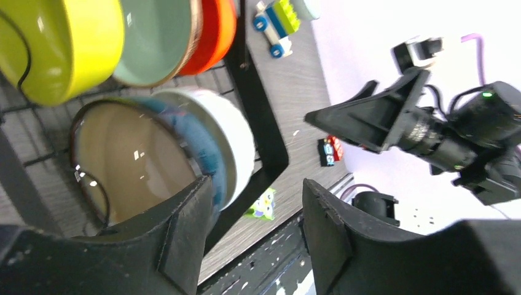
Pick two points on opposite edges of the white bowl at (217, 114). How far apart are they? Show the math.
Real size ≈ 9.5 cm
Edge pixels: (186, 87), (246, 183)
Apparent size = √((246 - 186)² + (183 - 87)²) = 113 px
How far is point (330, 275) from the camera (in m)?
0.087
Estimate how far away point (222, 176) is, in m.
0.196
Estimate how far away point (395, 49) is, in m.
0.347
